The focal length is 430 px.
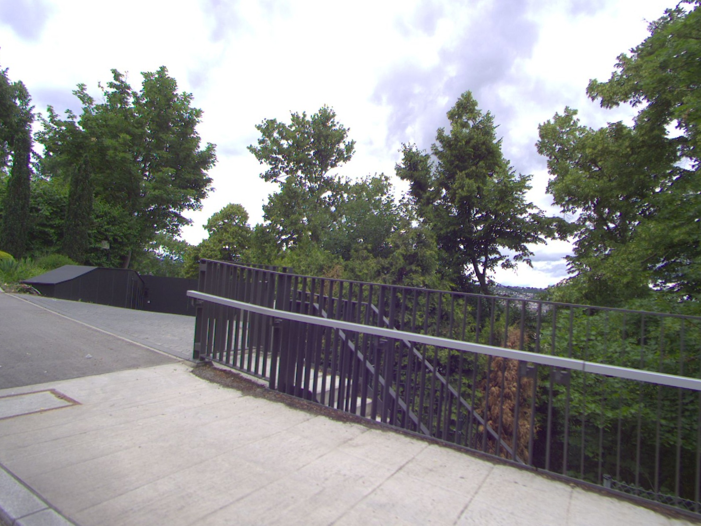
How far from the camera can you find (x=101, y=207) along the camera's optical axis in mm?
16633

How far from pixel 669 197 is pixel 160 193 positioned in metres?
16.0

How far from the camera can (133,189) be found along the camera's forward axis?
1875 cm

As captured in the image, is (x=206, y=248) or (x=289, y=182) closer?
(x=289, y=182)

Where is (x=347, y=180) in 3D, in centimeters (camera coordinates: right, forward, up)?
(-15, 3023, 551)

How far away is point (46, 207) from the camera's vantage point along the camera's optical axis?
47.8ft

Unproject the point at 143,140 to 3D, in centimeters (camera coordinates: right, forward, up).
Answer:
(-965, 2076, 551)

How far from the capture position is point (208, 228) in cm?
4056

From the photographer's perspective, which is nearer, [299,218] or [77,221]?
[77,221]

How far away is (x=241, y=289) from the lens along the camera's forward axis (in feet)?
17.4

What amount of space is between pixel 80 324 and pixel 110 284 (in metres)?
6.01

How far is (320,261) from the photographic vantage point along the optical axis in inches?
498

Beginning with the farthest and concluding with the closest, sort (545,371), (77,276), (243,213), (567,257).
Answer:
1. (243,213)
2. (567,257)
3. (77,276)
4. (545,371)

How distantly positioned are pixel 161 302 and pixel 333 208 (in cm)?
1464

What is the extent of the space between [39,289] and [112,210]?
22.4 ft

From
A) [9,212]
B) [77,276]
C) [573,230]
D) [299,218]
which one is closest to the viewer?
[77,276]

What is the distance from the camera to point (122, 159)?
16515 mm

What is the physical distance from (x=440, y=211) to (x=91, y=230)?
14.1 meters

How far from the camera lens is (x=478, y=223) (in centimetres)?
1993

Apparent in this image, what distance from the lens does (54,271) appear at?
12808mm

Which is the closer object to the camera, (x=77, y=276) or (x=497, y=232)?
(x=77, y=276)

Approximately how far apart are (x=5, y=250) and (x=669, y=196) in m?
17.6

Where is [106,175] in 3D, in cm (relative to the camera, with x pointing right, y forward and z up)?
(-1153, 2112, 400)
